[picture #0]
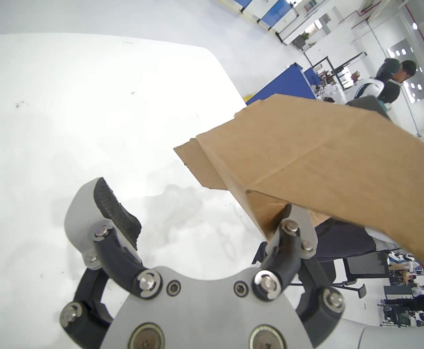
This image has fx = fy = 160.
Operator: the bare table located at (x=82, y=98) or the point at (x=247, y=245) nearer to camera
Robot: Measured from the camera, the closer of the bare table located at (x=82, y=98) and the point at (x=247, y=245) is the bare table located at (x=82, y=98).
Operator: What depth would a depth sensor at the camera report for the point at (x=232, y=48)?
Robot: The point at (x=232, y=48) appears at a camera distance of 2.546 metres.
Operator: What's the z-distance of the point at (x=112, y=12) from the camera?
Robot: The point at (x=112, y=12) has a depth from the camera of 1.194 metres.
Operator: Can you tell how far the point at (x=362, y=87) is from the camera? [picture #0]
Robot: The scene depth at the point at (x=362, y=87) is 1.546 metres.
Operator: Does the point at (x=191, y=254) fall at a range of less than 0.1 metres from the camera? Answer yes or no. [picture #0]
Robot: No.
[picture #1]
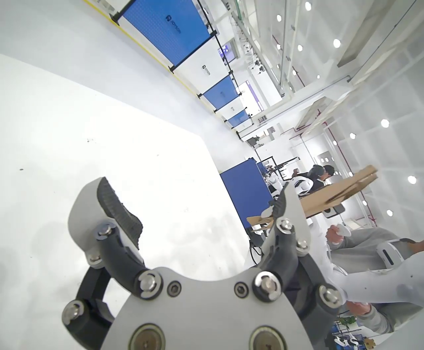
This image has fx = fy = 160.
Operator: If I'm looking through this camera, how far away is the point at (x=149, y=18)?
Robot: Looking through the camera, the point at (x=149, y=18) is about 2.155 metres away.
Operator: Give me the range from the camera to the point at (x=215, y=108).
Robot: The photo places the point at (x=215, y=108) at a depth of 5.025 metres.
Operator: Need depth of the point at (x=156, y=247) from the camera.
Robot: From the look of it, the point at (x=156, y=247) is 0.295 metres from the camera.
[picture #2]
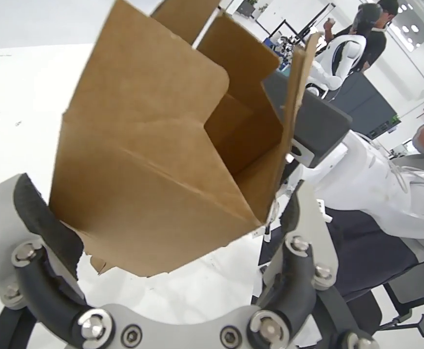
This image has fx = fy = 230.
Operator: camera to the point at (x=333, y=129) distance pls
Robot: The point at (x=333, y=129) sits 0.144 metres from the camera.
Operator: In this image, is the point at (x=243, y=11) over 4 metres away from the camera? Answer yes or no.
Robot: Yes.
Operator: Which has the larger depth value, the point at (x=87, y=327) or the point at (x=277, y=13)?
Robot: Comparing the point at (x=277, y=13) and the point at (x=87, y=327), the more distant object is the point at (x=277, y=13).
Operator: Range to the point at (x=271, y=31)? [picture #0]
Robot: Looking through the camera, the point at (x=271, y=31) is about 4.779 metres away.
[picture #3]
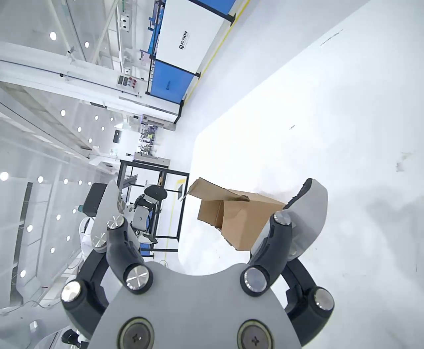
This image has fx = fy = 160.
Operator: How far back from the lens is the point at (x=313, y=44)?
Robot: The camera is separated from the point at (x=313, y=44) by 0.253 metres.
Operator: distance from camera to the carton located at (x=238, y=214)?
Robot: The camera is separated from the carton located at (x=238, y=214) by 0.246 metres.
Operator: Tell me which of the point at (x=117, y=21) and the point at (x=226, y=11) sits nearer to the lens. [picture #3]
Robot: Comparing the point at (x=117, y=21) and the point at (x=226, y=11), the smaller distance from the camera belongs to the point at (x=226, y=11).
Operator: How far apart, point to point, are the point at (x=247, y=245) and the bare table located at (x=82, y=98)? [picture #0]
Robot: Between the point at (x=247, y=245) and the bare table located at (x=82, y=98), the distance is 0.435 metres.
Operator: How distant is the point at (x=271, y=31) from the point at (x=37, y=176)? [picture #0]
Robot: From the point at (x=37, y=176) to the point at (x=271, y=31) it is 6.974 metres.
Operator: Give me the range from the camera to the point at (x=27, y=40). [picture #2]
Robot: Relative to the camera, the point at (x=27, y=40) sits at a depth of 1.240 metres.
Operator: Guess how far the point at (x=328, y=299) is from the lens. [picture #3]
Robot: The photo places the point at (x=328, y=299) at a depth of 0.061 metres.
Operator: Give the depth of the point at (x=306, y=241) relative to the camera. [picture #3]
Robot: The point at (x=306, y=241) has a depth from the camera of 0.071 metres.
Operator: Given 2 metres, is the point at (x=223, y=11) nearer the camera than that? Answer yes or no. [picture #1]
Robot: No.
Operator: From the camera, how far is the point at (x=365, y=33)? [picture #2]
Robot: From the lens, the point at (x=365, y=33) is about 1.949 metres away.
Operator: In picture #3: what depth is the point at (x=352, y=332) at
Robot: The depth of the point at (x=352, y=332) is 0.143 metres.
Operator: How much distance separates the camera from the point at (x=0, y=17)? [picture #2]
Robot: The depth of the point at (x=0, y=17) is 1.182 metres.
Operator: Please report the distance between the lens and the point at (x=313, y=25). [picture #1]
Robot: In camera coordinates, the point at (x=313, y=25) has a depth of 3.975 metres.
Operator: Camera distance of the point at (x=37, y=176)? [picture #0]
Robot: From the look of it, the point at (x=37, y=176) is 0.183 metres from the camera.
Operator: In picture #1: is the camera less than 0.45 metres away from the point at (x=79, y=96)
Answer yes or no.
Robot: Yes.
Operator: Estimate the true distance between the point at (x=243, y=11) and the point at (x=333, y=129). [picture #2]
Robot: In the real scene, the point at (x=243, y=11) and the point at (x=333, y=129) are separated by 7.538 metres, point to point.
